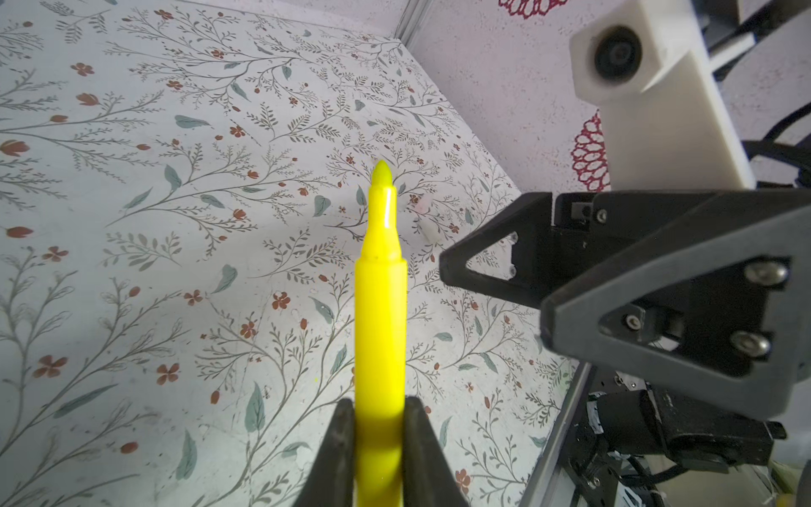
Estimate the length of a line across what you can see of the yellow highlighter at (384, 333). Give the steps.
Actual size ≈ 1.4 cm
Endpoints: (355, 333), (405, 333)
Size in pixels = 405 - 355 = 50 px
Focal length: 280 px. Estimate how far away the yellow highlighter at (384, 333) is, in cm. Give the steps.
Depth = focal length × actual size / size in pixels = 280 × 1.4 / 50 = 7.8 cm
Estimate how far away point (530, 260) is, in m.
0.171
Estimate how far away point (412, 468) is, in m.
0.064
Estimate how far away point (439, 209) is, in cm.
44.1
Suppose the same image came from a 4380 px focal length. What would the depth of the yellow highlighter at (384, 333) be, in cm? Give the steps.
Depth = focal length × actual size / size in pixels = 4380 × 1.4 / 50 = 122.6 cm
